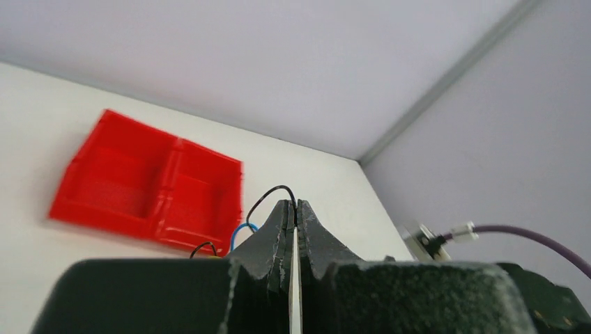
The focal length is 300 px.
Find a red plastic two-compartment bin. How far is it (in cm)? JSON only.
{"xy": [142, 201], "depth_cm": 47.9}
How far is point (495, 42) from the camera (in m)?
0.83
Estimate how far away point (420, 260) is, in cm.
30.1
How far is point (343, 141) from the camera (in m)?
0.99
